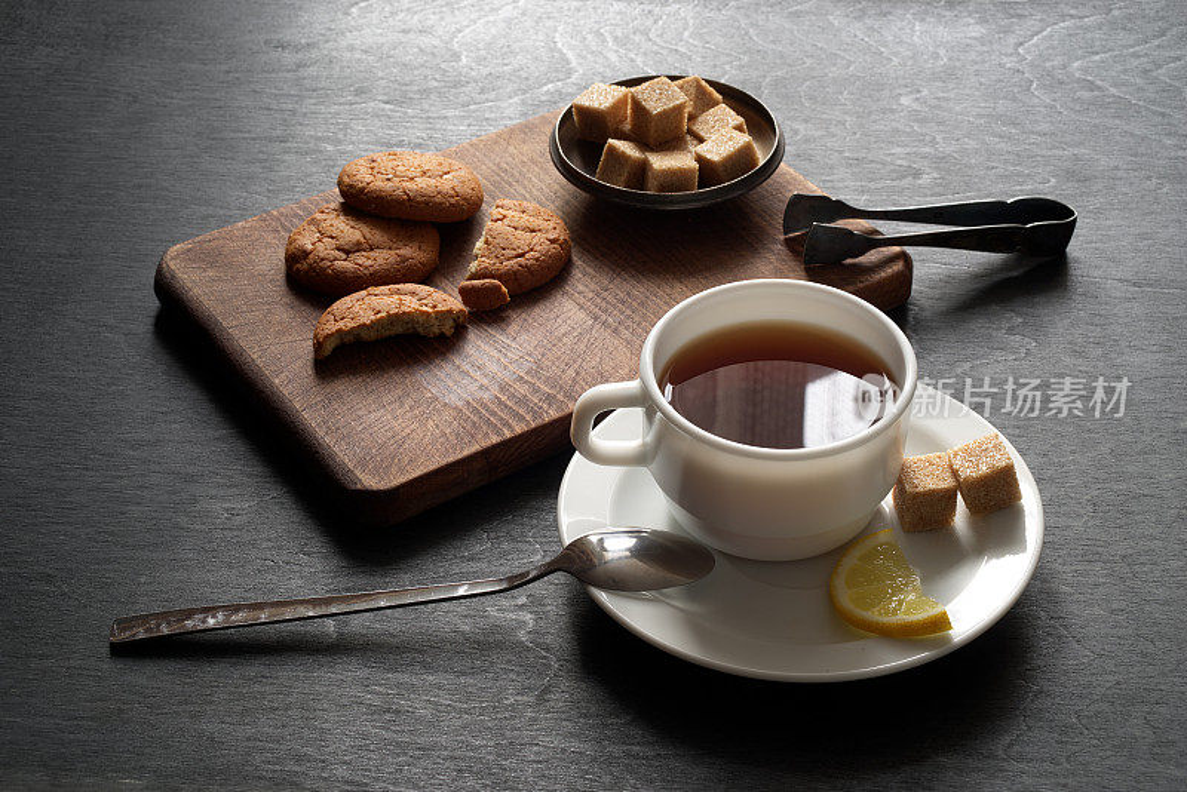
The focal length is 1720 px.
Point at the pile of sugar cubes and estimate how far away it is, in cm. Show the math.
Position in the image: (665, 135)
Opposite edges: (573, 117), (757, 153)
Span in the image = √((757 − 573)² + (153 − 117)²) = 187 px
Actual span ≈ 7.7 cm
Depth = focal length × actual span ÷ span in the image = 1720 × 7.7 ÷ 187 = 70.8 cm
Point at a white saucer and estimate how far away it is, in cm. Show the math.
Position in the image: (798, 591)
Opposite edges: (563, 542), (1034, 564)
Span in the image = √((1034 − 563)² + (564 − 542)²) = 472 px
Actual span ≈ 14.0 cm
Depth = focal length × actual span ÷ span in the image = 1720 × 14.0 ÷ 472 = 51.0 cm
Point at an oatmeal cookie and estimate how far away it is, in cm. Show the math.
Position in the image: (386, 316)
Opposite edges: (313, 328), (460, 303)
Span in the image = √((460 − 313)² + (328 − 303)²) = 149 px
Actual span ≈ 5.4 cm
Depth = focal length × actual span ÷ span in the image = 1720 × 5.4 ÷ 149 = 62.3 cm
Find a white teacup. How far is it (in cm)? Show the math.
Position in the image: (750, 473)
Opposite edges: (574, 426), (904, 438)
Span in the image = √((904 − 574)² + (438 − 426)²) = 330 px
Actual span ≈ 9.7 cm
Depth = focal length × actual span ÷ span in the image = 1720 × 9.7 ÷ 330 = 50.6 cm
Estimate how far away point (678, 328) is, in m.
0.532
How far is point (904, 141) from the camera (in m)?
0.761
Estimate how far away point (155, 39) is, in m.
0.868
